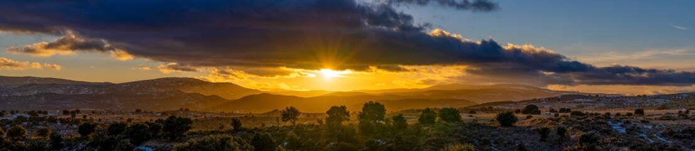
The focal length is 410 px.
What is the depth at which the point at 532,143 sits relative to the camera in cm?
6175

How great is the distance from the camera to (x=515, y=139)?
65375 millimetres

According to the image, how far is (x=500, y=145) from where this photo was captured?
6356 cm

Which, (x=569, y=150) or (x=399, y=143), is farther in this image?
(x=399, y=143)

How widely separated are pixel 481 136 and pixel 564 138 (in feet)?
45.4

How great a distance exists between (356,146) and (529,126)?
32.7m

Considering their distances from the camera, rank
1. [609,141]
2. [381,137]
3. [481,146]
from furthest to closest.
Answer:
[381,137]
[481,146]
[609,141]

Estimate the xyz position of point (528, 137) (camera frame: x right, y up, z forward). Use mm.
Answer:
(29526, -10064, 66000)

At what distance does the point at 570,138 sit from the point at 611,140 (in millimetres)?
6025

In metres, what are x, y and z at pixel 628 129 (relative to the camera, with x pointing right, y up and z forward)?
(43.58, -8.32, 62.84)

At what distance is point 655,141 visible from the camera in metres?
52.9

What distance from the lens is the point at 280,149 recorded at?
62125mm

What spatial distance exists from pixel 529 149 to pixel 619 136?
1220 centimetres

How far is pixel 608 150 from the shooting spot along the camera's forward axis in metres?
50.9

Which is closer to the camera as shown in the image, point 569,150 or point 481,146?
point 569,150

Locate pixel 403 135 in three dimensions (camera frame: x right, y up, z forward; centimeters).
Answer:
(1067, -1145, 7744)

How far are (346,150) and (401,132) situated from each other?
15.0 meters

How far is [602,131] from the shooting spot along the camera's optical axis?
205 ft

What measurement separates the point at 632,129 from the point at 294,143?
2174 inches

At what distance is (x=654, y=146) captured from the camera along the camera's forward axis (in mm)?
49188

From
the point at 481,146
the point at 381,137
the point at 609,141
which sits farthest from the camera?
the point at 381,137

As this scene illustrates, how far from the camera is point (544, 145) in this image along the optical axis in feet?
198

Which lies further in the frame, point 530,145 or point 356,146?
point 356,146
